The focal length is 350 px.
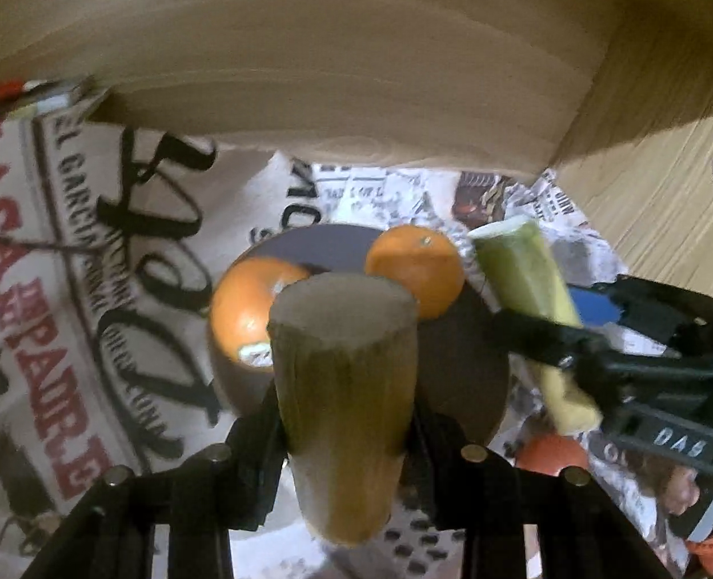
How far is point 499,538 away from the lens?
0.049 m

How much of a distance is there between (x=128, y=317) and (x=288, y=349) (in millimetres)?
177

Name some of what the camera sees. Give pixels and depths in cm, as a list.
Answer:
- dark round plate [468,375]: 21.9 cm

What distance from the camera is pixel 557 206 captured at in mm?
407

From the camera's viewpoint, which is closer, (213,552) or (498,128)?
(213,552)

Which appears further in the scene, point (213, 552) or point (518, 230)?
point (518, 230)

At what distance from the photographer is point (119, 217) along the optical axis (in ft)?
0.510

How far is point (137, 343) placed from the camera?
182mm

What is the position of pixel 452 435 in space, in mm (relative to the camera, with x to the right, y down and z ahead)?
(25, 38, 83)

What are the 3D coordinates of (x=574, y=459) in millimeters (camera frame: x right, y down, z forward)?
(128, 98, 159)

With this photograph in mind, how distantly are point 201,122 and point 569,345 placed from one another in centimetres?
27.9

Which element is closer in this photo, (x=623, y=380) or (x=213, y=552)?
(x=213, y=552)

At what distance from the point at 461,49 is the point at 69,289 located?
0.354 m

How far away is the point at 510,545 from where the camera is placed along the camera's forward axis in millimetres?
47

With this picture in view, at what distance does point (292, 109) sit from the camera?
0.257 metres

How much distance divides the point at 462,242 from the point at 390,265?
6.24 inches

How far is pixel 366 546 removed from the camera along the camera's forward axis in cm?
14.5

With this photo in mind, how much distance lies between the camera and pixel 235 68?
21.2 centimetres
